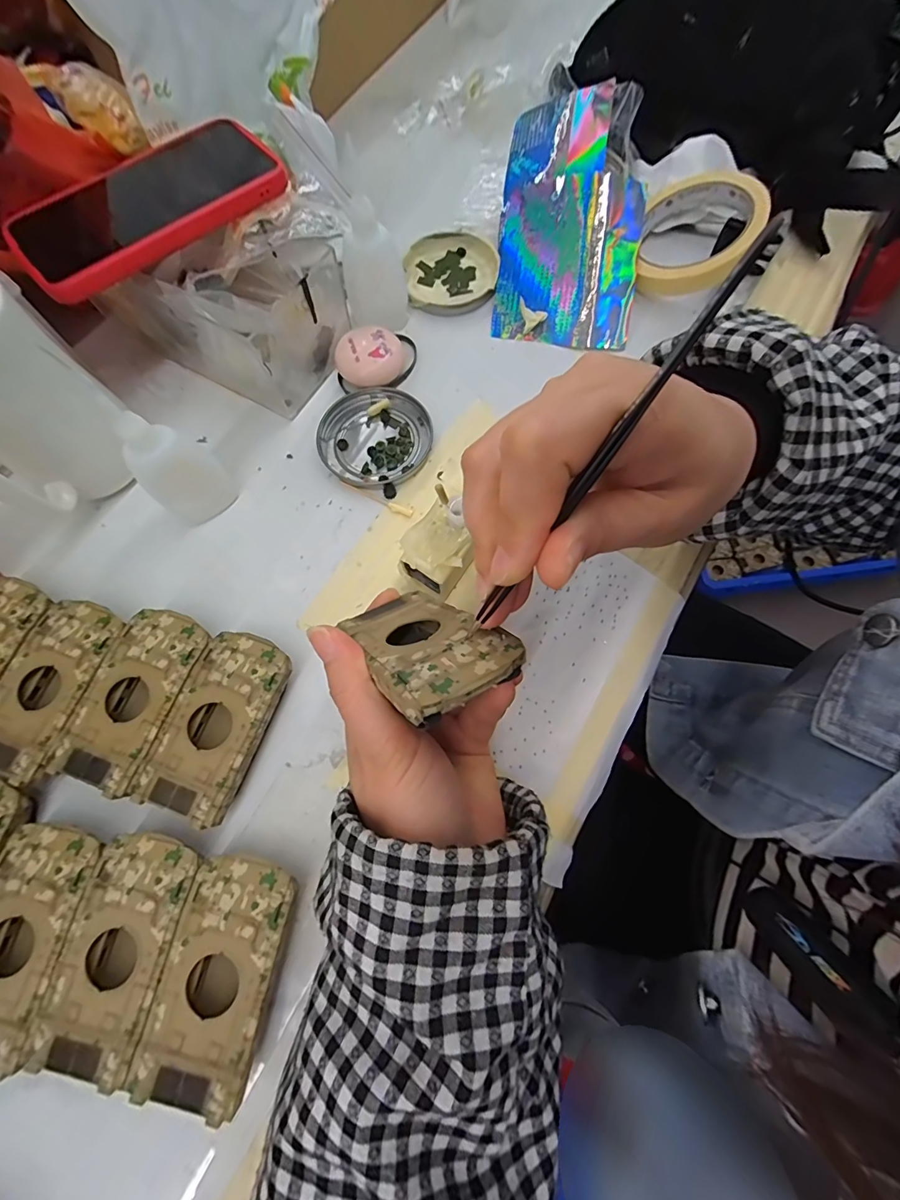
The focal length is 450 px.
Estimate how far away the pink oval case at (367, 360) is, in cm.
32.9
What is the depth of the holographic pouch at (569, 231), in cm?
34.3
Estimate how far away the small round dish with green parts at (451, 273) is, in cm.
36.4
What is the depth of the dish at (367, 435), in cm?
31.9
